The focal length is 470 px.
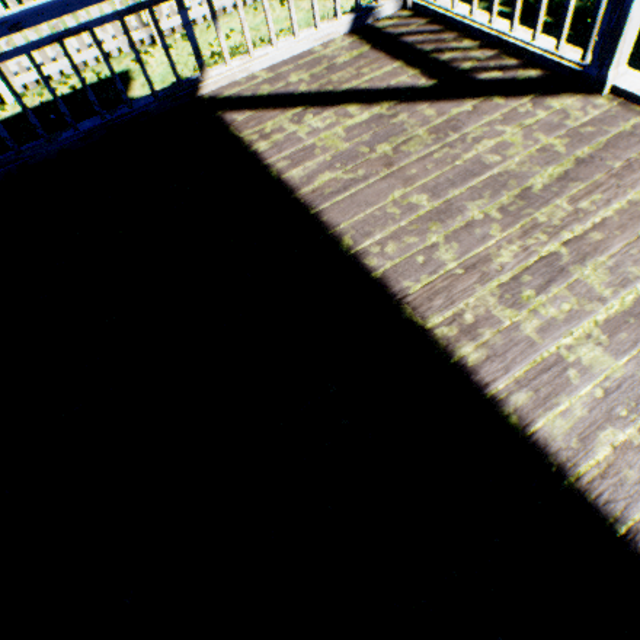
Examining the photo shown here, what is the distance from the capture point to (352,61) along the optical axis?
4476 mm

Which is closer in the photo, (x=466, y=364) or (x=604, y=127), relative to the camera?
(x=466, y=364)

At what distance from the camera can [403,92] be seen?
159 inches

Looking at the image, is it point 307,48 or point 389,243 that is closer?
point 389,243

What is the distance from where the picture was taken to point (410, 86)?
4076 millimetres

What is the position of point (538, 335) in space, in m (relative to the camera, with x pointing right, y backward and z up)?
(1.19, -2.50, -0.07)

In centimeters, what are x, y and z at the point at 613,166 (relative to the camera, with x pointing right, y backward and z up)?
(204, -314, 108)

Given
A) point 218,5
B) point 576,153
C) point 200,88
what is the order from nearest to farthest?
point 576,153 < point 200,88 < point 218,5

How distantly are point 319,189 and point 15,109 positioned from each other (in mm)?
6262

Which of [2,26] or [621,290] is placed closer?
[621,290]

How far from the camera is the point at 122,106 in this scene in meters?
4.44

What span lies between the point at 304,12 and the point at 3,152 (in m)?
5.17

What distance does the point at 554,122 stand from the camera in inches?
138

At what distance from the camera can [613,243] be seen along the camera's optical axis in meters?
2.77

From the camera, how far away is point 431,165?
343 cm

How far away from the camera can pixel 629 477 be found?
2.05 m

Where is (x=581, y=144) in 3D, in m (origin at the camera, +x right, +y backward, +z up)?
(1.92, -3.31, 1.30)

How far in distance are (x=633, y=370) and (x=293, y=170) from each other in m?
2.63

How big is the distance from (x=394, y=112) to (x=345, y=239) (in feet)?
4.99

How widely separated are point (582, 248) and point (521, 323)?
71cm

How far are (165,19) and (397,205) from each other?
6.70 meters

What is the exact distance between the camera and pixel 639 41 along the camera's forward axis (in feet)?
16.3

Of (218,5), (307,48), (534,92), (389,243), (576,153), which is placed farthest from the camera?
(218,5)
